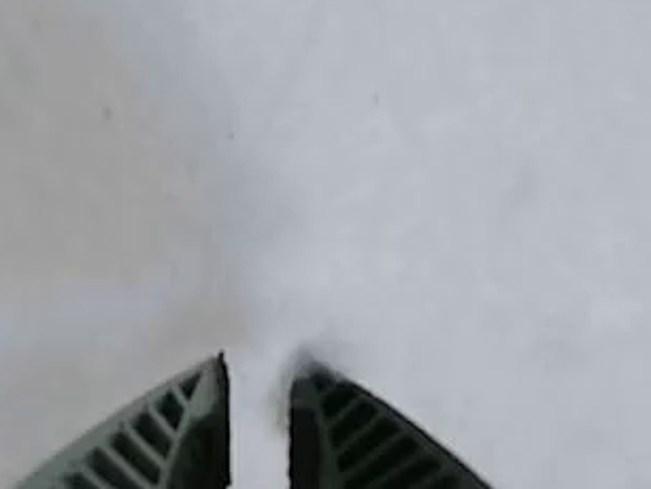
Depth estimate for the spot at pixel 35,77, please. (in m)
The camera is 0.156m from the spot at pixel 35,77.
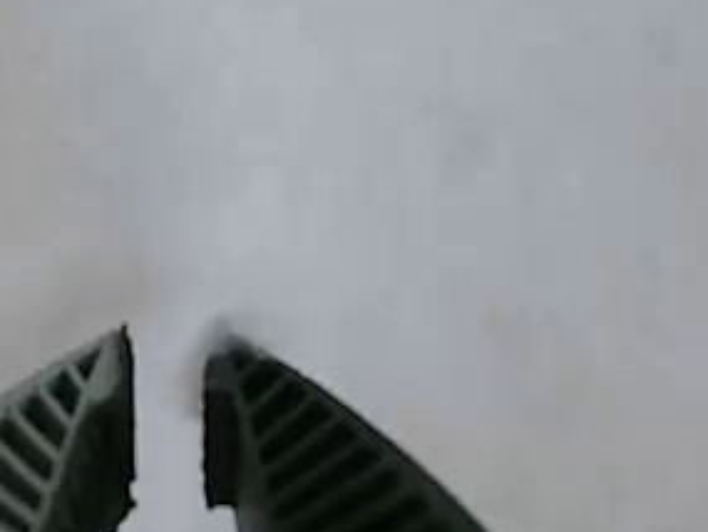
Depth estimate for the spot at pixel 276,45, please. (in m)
The camera is 0.164m from the spot at pixel 276,45.
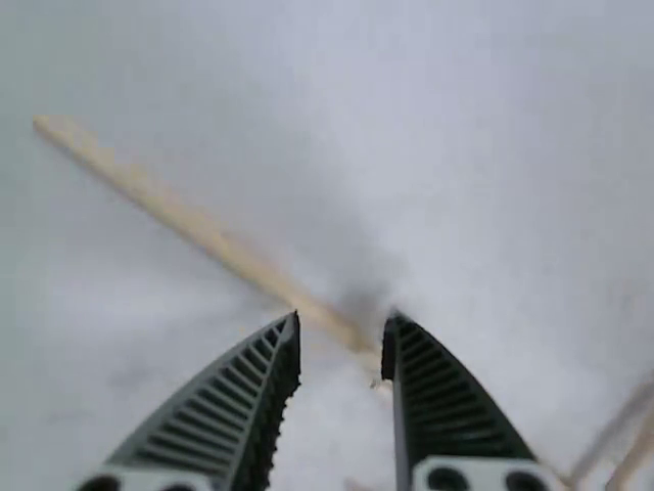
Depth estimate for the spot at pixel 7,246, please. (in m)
The camera is 0.155m from the spot at pixel 7,246.
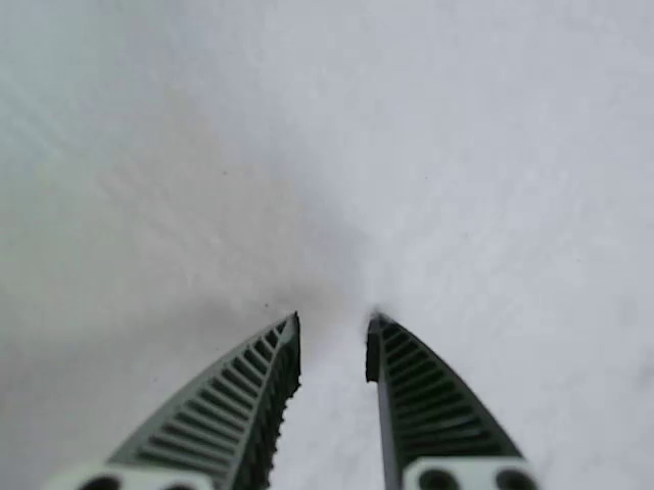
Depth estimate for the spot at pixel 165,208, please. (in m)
The camera is 0.140m from the spot at pixel 165,208.
